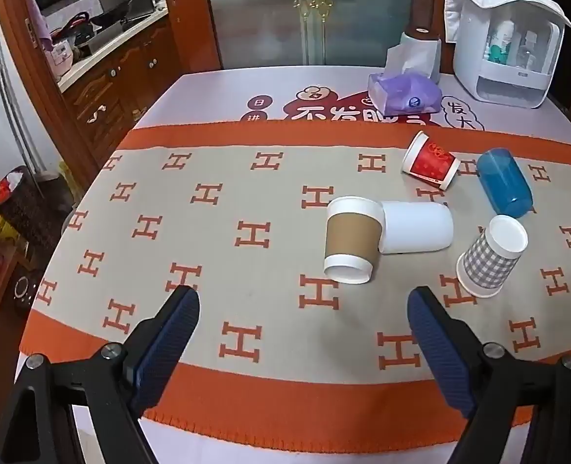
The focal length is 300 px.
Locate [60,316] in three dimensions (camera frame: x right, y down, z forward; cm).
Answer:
(-34.6, 13.8, 35.6)

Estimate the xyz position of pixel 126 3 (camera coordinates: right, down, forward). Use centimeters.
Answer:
(-112.1, -149.5, 138.6)

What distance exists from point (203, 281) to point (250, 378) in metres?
0.140

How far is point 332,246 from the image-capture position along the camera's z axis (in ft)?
1.099

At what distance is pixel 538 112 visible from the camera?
54.9cm

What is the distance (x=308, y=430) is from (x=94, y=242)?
1.386ft

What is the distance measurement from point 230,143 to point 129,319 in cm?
35.7

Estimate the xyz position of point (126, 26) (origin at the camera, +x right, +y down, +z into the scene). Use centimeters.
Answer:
(-110.0, -132.3, 145.5)

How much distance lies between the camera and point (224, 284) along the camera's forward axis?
0.374 meters

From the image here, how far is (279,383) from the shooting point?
0.296 meters

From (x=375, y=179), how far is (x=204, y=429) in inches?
16.57

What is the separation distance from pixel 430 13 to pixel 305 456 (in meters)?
0.954

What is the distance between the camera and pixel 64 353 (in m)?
0.321

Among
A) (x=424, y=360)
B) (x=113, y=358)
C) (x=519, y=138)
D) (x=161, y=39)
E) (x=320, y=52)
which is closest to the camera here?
(x=113, y=358)

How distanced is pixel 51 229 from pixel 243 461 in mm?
1518

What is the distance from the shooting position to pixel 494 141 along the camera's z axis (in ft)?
1.600

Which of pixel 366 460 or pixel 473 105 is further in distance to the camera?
pixel 473 105

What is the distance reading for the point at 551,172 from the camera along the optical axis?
1.388ft

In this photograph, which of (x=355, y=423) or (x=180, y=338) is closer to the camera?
(x=180, y=338)

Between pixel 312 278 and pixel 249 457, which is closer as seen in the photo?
pixel 249 457

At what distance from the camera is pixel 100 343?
1.087ft

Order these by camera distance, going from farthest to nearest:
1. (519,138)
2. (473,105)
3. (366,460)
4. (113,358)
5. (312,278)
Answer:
1. (473,105)
2. (519,138)
3. (312,278)
4. (366,460)
5. (113,358)

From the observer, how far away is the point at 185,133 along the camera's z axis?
1.915ft
